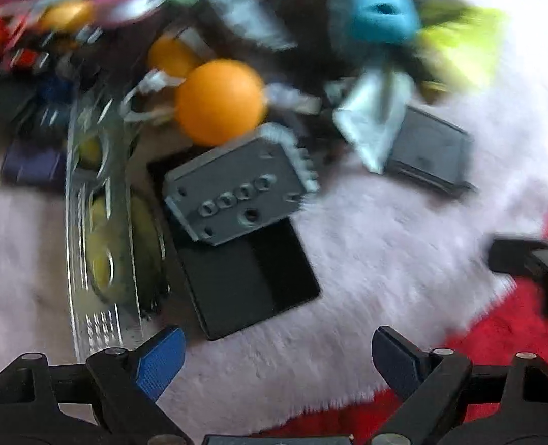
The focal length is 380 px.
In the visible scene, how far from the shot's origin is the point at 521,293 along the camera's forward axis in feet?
0.717

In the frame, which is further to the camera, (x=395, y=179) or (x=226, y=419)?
(x=395, y=179)

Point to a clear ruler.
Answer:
(102,239)

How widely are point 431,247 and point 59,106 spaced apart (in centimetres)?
23.6

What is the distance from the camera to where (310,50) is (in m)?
0.191

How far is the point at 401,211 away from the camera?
0.223 meters

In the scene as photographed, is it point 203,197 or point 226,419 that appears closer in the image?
point 203,197

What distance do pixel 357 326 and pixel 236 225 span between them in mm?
92

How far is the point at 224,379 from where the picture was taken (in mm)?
191

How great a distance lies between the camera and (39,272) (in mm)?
192

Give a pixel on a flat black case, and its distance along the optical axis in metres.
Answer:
(249, 280), 0.178 metres

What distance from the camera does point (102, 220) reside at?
17.6 cm

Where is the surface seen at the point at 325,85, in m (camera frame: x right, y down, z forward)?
(0.027, -0.074, 0.194)

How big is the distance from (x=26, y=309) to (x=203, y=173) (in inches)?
5.47

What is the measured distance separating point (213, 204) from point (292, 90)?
0.076 m

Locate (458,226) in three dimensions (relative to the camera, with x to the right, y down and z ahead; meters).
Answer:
(0.118, 0.002, 0.224)

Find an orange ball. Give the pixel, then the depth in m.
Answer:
(220, 102), 0.159 m

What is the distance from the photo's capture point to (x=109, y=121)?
18.7 cm

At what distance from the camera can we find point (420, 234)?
0.727 ft

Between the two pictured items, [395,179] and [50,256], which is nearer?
[50,256]
